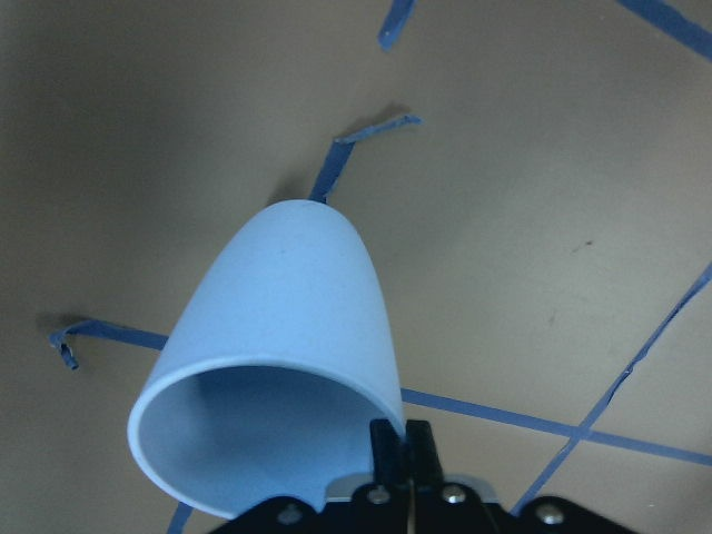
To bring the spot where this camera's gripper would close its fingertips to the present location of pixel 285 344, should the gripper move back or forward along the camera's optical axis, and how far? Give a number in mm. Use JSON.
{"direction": "back", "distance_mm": 28}

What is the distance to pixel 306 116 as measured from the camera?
0.736 ft

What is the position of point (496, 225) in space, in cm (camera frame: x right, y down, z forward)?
(7.2, -2.3, 27.0)

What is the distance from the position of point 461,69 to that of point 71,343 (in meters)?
0.228

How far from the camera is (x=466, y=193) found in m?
0.257

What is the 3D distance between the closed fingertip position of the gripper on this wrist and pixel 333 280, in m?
0.058

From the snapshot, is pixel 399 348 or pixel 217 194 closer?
pixel 217 194

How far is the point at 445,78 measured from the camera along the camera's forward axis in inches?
8.95

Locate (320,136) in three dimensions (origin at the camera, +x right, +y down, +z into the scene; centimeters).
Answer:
(-1.7, -5.9, 23.0)

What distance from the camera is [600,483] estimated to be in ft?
1.330

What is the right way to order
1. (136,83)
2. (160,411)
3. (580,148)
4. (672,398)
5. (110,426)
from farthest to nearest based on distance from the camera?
(672,398), (110,426), (580,148), (136,83), (160,411)

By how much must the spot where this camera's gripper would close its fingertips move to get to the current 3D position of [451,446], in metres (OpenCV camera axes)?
(0.050, 0.063, 0.190)

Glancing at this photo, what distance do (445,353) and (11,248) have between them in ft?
0.749

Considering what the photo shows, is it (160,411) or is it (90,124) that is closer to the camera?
(160,411)

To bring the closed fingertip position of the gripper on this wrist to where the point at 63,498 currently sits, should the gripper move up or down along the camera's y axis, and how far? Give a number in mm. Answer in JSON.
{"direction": "down", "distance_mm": 81}

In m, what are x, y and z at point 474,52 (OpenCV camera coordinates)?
(0.050, -0.094, 0.224)

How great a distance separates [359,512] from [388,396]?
0.131 ft

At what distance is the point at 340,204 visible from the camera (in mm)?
247

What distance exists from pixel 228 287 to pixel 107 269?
117 millimetres

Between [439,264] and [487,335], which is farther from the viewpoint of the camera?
[487,335]

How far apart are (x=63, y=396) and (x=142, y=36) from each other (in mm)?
189

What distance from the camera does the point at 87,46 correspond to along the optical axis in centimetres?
19.7

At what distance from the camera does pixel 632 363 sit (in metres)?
0.342

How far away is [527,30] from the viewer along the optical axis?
8.80 inches

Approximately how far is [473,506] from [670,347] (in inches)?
11.63

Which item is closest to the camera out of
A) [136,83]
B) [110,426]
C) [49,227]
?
[136,83]

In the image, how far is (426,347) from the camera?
0.992 feet
